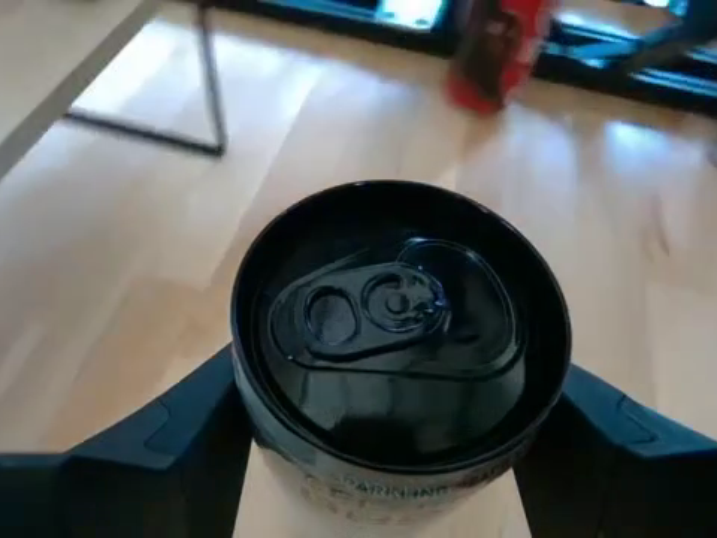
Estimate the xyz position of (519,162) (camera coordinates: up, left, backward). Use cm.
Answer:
(8.6, -12.8, -40.3)

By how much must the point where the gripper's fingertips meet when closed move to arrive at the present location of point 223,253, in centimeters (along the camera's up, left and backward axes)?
(3.1, 9.2, -21.2)

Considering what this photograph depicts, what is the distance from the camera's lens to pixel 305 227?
0.291 feet

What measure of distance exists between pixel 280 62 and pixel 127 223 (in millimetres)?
219

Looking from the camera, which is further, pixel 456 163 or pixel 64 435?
pixel 456 163

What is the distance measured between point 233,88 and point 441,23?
0.205 metres

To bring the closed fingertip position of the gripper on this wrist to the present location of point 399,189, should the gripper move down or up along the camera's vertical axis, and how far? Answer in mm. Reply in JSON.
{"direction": "up", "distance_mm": 35}

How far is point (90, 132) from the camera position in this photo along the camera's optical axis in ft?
1.217

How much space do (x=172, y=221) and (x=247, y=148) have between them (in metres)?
0.090

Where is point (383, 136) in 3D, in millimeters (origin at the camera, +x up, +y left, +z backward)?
(109, -19, -404)

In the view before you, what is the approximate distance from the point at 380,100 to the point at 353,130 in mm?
48

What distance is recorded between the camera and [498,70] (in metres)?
0.391

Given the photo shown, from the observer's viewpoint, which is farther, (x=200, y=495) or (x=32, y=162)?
(x=32, y=162)

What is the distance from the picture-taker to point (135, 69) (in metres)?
0.419

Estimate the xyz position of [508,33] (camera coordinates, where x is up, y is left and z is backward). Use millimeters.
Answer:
(173, -109, -366)

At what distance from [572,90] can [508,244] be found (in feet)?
1.459

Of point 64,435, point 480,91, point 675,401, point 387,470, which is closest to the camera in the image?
point 387,470

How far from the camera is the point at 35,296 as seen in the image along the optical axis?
28.6cm

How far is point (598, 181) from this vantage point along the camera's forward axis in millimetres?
401

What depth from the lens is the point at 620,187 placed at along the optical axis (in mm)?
401

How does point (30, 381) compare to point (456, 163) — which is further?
point (456, 163)

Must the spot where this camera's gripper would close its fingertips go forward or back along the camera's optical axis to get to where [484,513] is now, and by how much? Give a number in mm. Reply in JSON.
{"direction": "forward", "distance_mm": 142}

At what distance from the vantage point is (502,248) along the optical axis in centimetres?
8.9

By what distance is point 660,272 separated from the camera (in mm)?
357

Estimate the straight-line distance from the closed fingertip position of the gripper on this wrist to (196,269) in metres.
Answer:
0.229

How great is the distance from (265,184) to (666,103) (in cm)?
37.5

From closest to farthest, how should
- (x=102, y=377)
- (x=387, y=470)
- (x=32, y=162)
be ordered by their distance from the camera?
1. (x=387, y=470)
2. (x=102, y=377)
3. (x=32, y=162)
